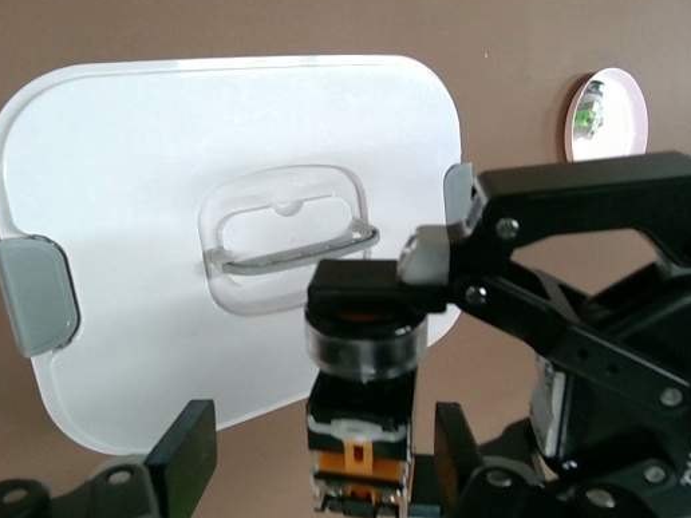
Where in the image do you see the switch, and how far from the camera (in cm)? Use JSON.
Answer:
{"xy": [359, 402], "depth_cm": 11.8}

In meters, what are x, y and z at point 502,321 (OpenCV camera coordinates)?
(0.035, 0.014, 0.114)

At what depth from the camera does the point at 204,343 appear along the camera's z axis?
0.34 metres

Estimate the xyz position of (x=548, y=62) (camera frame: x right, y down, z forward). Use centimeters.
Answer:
(26.6, -25.8, 66.4)

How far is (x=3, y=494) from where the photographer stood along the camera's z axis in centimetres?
10.5

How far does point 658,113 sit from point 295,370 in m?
0.76

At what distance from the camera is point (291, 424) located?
1.815 feet

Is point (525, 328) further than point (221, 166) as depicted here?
No

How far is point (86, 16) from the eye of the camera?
40.2cm

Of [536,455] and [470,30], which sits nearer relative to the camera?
[536,455]

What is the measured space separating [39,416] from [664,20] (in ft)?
3.18

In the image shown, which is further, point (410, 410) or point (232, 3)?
point (232, 3)

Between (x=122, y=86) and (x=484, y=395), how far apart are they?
0.59 metres

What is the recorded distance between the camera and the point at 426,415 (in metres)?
0.65

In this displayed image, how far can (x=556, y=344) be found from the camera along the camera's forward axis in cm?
11.2

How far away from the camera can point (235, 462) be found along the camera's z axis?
1.726ft

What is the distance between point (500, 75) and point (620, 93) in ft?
0.74

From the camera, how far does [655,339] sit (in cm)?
11.2
